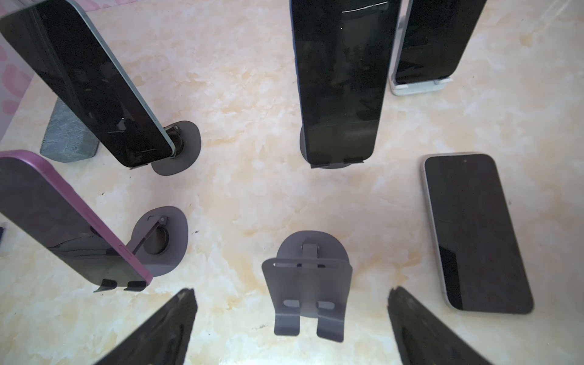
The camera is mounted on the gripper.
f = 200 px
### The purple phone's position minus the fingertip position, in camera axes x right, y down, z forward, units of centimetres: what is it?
(-16.9, -2.4, 6.0)

